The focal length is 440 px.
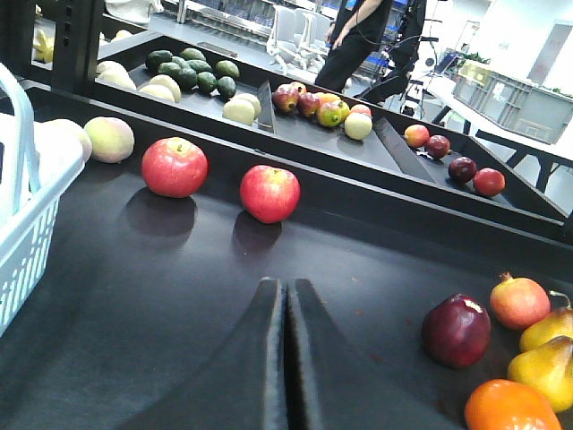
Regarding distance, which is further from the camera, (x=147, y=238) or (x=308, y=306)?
(x=147, y=238)

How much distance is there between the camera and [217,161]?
0.81 m

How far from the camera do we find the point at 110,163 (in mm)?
745

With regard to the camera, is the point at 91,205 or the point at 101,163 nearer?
the point at 91,205

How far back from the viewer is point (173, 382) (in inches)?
16.15

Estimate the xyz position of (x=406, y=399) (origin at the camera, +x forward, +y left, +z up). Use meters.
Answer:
(0.067, -0.018, -0.030)

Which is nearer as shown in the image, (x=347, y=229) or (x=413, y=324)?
(x=413, y=324)

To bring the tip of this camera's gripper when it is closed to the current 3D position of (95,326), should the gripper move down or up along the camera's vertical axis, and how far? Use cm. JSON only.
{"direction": "down", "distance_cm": 9.3}

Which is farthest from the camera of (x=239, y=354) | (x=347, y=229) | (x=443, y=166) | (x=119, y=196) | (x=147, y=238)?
(x=443, y=166)

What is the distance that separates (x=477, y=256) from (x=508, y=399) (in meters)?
0.48

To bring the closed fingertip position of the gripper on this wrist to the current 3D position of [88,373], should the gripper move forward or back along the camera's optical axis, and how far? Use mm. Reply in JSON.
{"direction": "forward", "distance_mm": 270}

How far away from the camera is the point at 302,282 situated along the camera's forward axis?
11.4 centimetres

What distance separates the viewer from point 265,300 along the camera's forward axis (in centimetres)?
10.2

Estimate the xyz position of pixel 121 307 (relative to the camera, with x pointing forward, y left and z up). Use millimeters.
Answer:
(471, 173, -113)

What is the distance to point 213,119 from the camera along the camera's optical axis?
88.9cm

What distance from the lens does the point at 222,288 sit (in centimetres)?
55.1

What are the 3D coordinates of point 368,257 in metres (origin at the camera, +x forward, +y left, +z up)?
(0.740, -0.139, -0.095)

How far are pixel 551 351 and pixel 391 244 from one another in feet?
1.09

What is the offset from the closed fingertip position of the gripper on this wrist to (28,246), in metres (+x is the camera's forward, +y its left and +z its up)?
(0.256, 0.216, -0.009)

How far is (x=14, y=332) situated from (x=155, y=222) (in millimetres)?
253

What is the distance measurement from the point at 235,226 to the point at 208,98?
666 mm

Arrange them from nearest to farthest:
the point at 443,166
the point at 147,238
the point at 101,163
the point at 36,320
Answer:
the point at 36,320 < the point at 147,238 < the point at 101,163 < the point at 443,166

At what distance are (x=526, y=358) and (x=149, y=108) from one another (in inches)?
29.54

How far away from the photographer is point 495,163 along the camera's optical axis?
1406 mm

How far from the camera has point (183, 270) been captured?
55.7cm

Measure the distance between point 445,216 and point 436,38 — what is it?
1612mm

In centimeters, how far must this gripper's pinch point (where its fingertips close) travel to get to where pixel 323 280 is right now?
52.6
